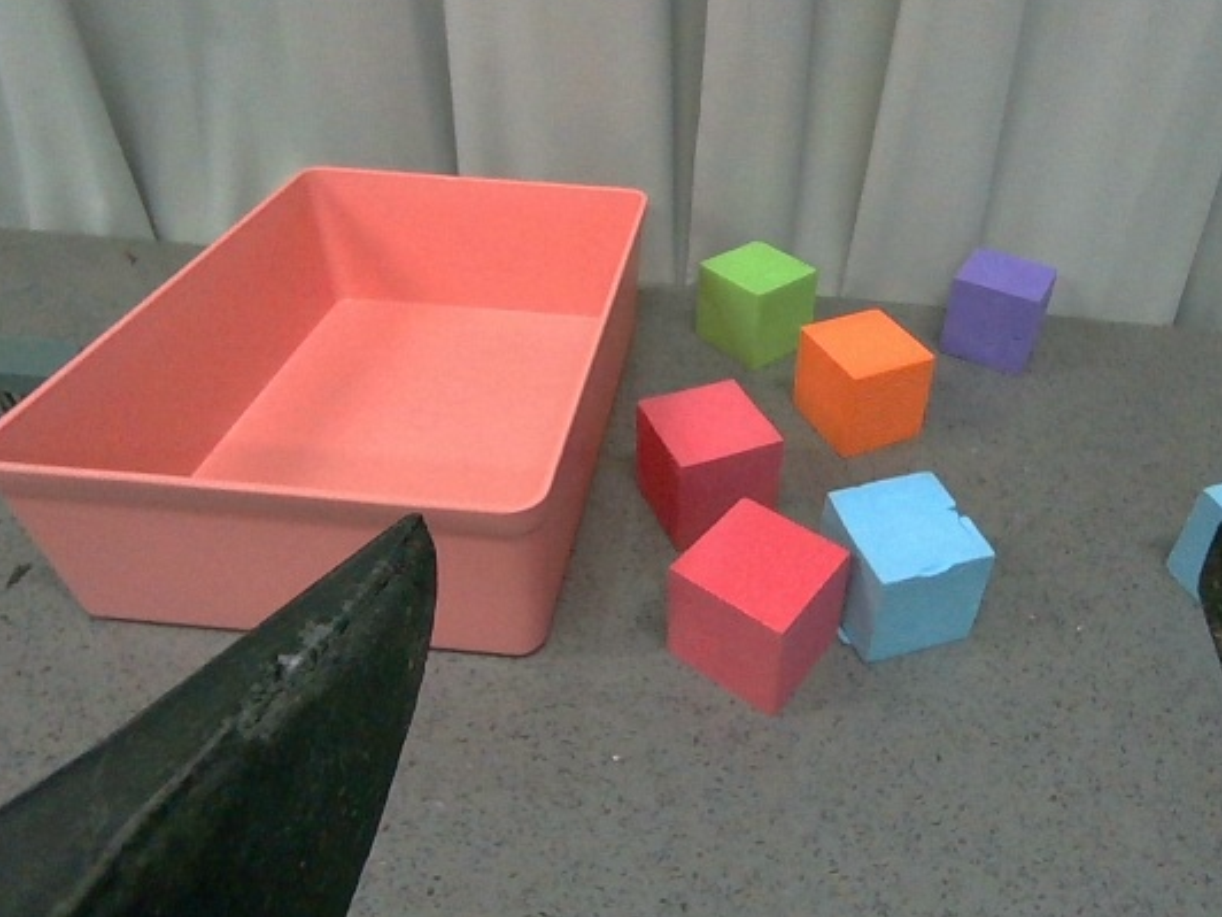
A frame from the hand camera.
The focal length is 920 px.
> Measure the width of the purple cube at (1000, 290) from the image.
6.5 centimeters
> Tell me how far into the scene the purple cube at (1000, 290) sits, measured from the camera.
62.8 centimeters
